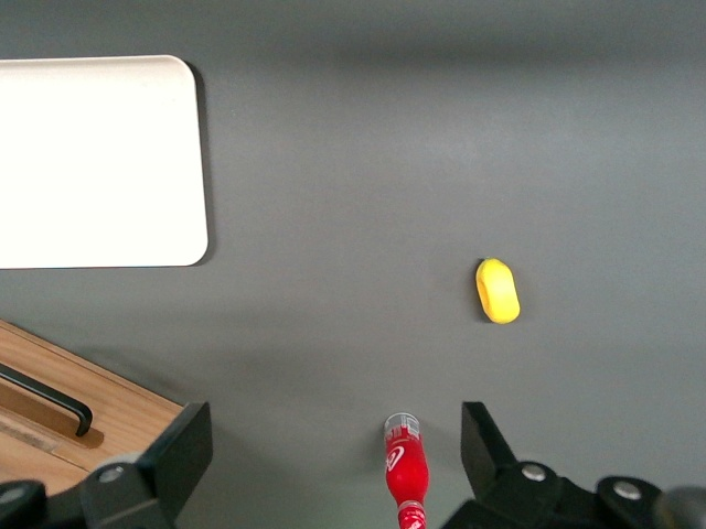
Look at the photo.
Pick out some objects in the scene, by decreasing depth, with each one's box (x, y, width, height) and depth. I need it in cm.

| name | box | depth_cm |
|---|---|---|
| white tray | [0, 56, 207, 212] | 55.8 |
| yellow computer mouse | [475, 258, 45, 66] | 53.5 |
| red bottle | [384, 413, 45, 116] | 48.4 |
| wooden drawer cabinet | [0, 321, 182, 174] | 45.2 |

